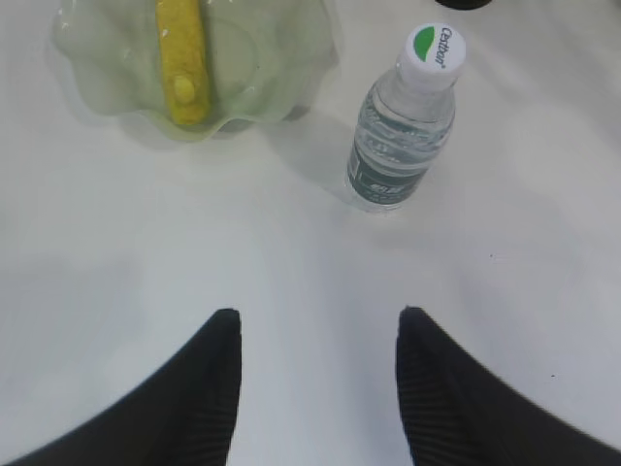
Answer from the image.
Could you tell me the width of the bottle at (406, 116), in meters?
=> 0.054
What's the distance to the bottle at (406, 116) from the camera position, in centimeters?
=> 27.3
